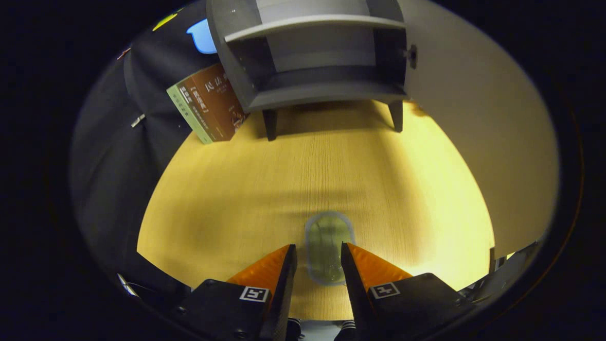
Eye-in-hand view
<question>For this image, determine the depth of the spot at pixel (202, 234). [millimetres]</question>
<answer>approx. 309 mm</answer>
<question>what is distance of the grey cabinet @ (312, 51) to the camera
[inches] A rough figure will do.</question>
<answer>approx. 18 in</answer>
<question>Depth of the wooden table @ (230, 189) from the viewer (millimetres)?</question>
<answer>approx. 364 mm</answer>
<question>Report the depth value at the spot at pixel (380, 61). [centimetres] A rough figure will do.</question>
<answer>approx. 39 cm</answer>
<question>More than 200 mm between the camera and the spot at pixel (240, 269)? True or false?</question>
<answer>true</answer>
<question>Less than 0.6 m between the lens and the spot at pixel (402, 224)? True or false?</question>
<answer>true</answer>
